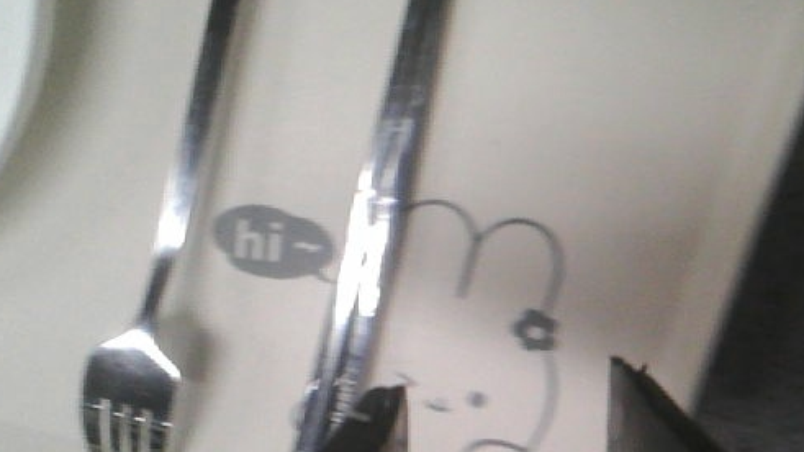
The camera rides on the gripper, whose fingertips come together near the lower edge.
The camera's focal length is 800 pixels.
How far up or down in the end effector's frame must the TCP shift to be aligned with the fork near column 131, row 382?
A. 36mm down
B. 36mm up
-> A
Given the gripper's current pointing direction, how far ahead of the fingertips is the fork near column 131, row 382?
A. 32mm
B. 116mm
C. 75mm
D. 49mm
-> C
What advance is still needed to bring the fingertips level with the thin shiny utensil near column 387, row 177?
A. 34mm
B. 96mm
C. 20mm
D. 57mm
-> B
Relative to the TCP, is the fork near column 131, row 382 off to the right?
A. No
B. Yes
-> A
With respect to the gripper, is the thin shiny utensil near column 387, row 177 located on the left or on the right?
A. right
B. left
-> B
